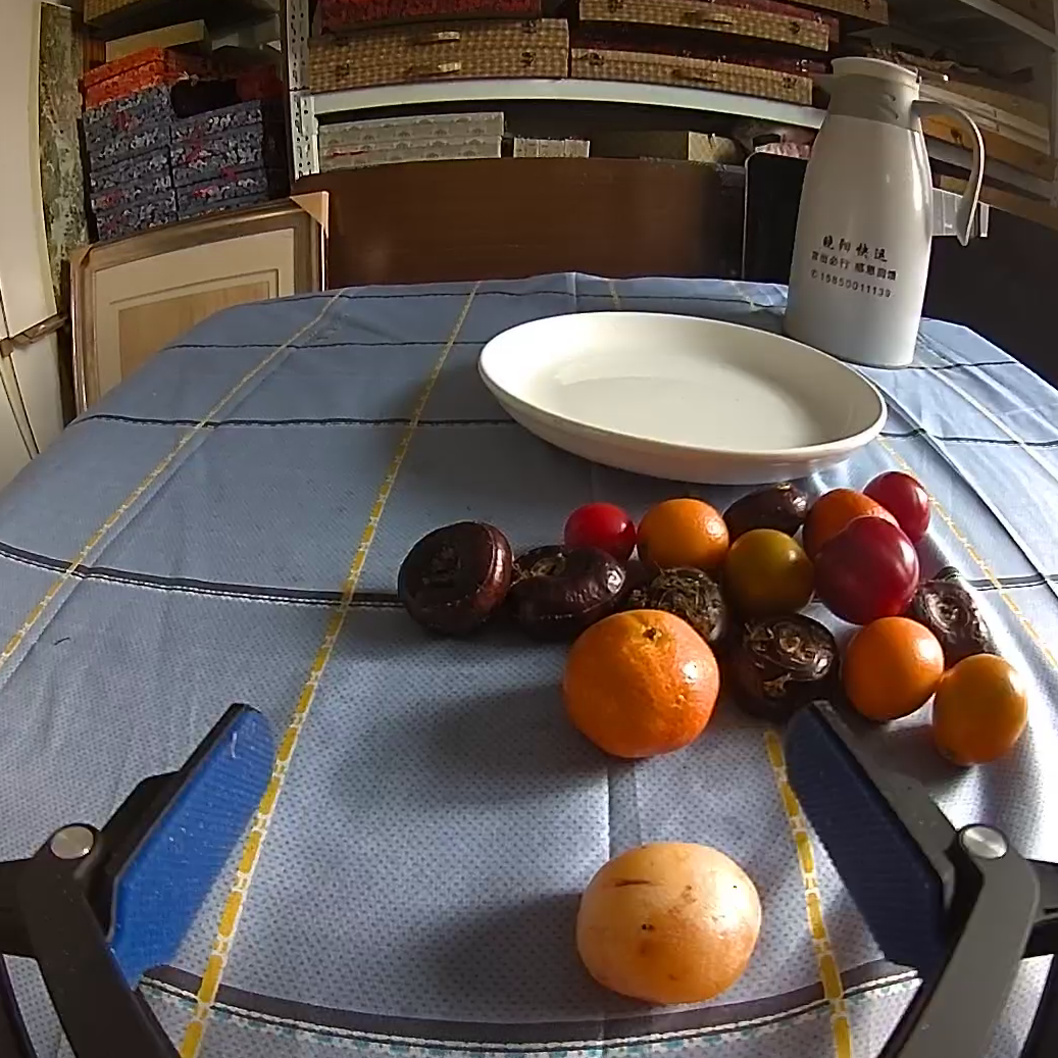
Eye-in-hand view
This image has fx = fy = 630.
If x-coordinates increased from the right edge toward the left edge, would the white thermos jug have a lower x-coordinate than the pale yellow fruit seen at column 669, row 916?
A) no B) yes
B
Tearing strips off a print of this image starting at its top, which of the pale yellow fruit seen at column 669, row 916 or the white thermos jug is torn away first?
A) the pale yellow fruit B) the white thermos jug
B
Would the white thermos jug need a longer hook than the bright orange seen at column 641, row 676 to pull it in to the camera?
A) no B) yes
B
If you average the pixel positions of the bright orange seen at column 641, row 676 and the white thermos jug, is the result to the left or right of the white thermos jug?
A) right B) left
B
